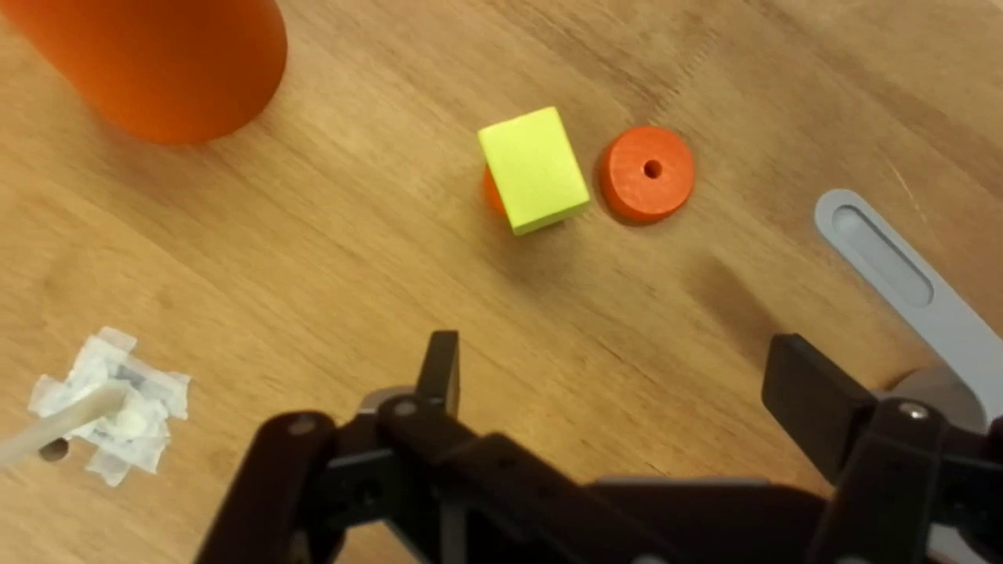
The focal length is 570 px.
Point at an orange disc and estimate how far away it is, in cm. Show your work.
Pixel: (646, 173)
Edge pixels: (643, 127), (651, 221)
Size in the image = √((651 - 643)² + (221 - 127)²) = 94 px
Physical size ≈ 3.7 cm
Depth = focal length · physical size / size in the image = 570 · 3.7 / 94 = 22.4 cm
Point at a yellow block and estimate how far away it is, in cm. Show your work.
Pixel: (523, 143)
Edge pixels: (515, 118), (554, 222)
Size in the image = √((554 - 515)² + (222 - 118)²) = 111 px
Physical size ≈ 3.6 cm
Depth = focal length · physical size / size in the image = 570 · 3.6 / 111 = 18.5 cm
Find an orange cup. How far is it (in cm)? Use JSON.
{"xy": [172, 63], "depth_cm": 17.1}
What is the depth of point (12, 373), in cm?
19.8
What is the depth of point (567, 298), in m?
0.23
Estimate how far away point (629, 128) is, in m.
0.23
